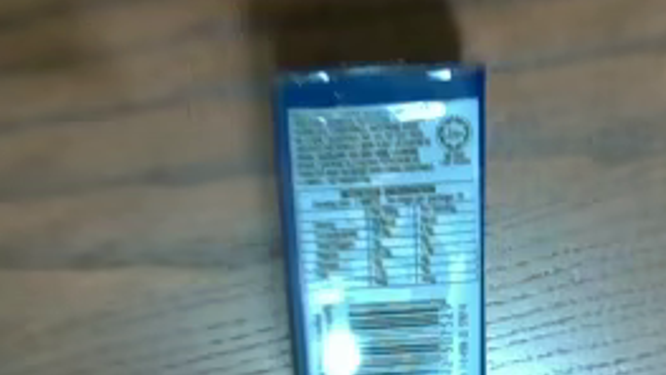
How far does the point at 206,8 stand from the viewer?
0.548 feet

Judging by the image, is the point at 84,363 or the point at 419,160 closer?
the point at 419,160

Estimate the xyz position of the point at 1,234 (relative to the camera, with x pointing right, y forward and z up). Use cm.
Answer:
(-7.1, 17.7, -1.0)

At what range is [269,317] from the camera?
0.183 meters

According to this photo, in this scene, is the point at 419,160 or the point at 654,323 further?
the point at 654,323

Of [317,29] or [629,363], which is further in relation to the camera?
[629,363]

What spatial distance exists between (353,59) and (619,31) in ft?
0.180

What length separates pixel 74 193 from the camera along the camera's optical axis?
0.175 metres

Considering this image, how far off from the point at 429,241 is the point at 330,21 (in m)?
0.049

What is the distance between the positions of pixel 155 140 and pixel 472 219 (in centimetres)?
6.7

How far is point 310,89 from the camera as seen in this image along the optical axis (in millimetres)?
148

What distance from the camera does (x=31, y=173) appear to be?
0.174 meters

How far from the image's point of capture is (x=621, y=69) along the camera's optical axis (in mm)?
172

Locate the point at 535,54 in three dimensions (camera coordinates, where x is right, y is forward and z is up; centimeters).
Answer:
(4.2, 17.1, 2.7)

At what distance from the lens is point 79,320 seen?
0.596 feet

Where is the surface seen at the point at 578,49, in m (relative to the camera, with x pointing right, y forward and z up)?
(0.051, 0.171, 0.028)

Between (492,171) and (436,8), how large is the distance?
3.6cm

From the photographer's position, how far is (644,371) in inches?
7.44

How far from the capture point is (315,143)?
15.0 cm

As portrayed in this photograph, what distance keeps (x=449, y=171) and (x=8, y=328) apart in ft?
0.340

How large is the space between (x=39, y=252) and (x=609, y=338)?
12.9cm
